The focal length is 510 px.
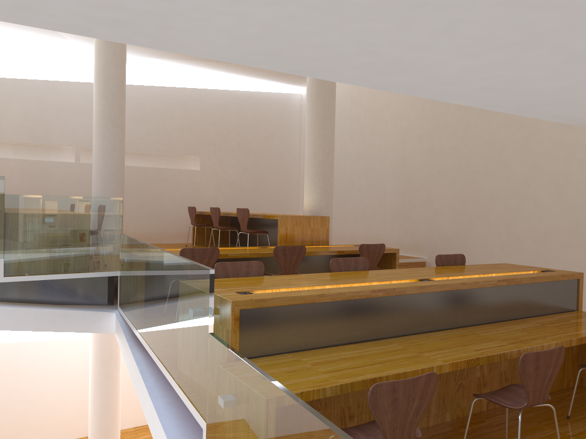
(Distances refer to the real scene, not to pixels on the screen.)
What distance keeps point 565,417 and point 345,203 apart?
6180 millimetres

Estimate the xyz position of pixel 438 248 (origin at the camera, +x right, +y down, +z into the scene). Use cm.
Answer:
(213, 42, 744)

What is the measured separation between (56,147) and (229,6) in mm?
9107

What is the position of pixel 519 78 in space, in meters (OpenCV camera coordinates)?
(0.25, -0.16, 0.57)

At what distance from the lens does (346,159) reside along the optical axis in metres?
9.37

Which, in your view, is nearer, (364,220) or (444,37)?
(444,37)

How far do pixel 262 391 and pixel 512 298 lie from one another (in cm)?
255

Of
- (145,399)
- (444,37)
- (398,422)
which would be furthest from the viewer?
(145,399)

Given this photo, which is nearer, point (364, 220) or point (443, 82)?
point (443, 82)

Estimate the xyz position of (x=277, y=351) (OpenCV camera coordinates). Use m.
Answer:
(-0.09, 0.72, 2.74)

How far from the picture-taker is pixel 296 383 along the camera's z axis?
2.29 metres

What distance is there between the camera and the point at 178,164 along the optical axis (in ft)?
31.6

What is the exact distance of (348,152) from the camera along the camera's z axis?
30.6 feet

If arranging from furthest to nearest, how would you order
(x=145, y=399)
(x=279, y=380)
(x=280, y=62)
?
1. (x=145, y=399)
2. (x=279, y=380)
3. (x=280, y=62)

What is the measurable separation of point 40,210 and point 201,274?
3.00 meters

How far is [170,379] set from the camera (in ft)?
10.6

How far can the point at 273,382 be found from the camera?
1836 mm

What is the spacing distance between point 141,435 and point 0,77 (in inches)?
249

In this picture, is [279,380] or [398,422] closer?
[398,422]

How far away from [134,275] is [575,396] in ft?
12.3

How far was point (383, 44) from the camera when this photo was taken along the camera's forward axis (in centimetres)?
47

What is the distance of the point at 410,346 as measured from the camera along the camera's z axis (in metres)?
2.96

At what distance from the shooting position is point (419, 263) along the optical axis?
758 cm
